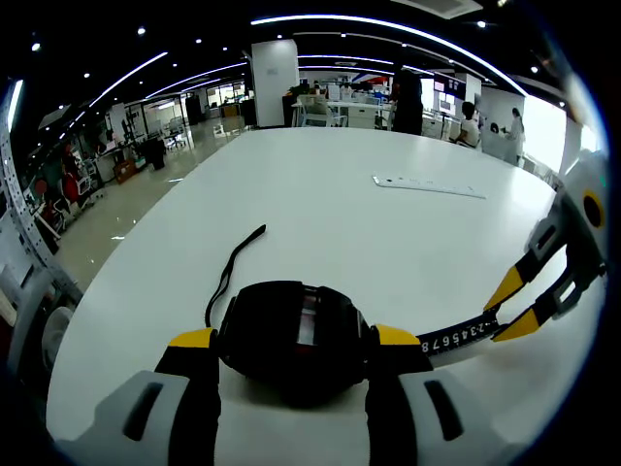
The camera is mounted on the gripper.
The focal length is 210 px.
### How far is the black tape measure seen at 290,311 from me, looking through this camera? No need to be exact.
The estimated depth of the black tape measure seen at 290,311 from the camera is 3 inches.

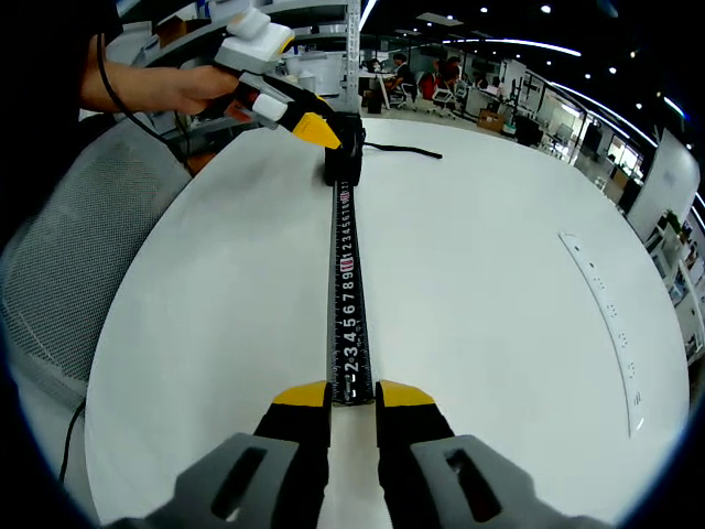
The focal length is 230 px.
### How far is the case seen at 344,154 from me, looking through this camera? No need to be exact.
The estimated depth of the case seen at 344,154 from the camera is 10 inches.

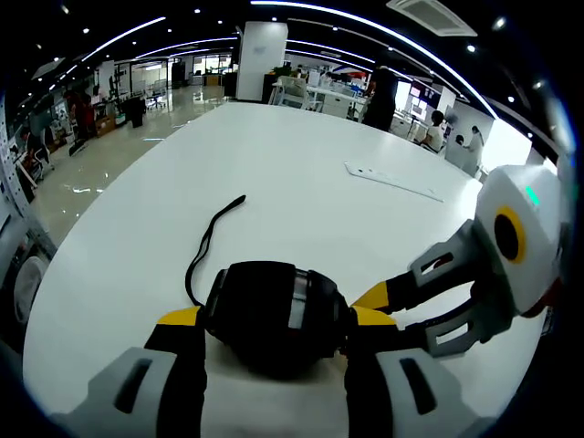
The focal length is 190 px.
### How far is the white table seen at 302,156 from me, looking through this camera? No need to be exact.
The estimated depth of the white table seen at 302,156 from the camera is 15 inches.

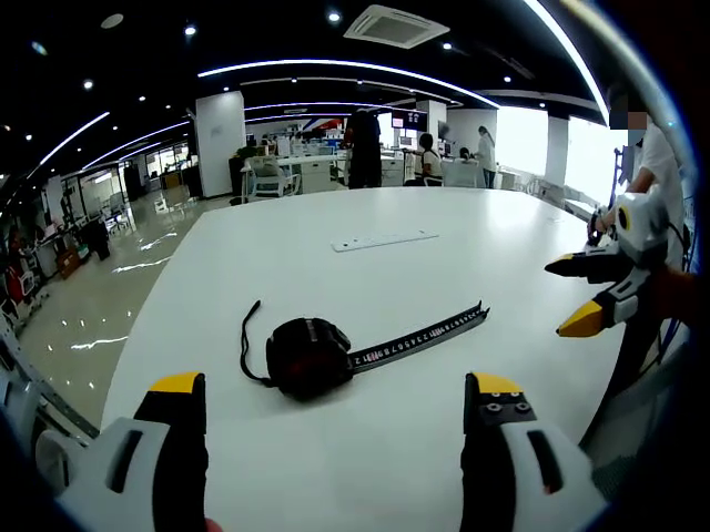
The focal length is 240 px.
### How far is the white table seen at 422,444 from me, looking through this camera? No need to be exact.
The estimated depth of the white table seen at 422,444 from the camera is 7 inches.

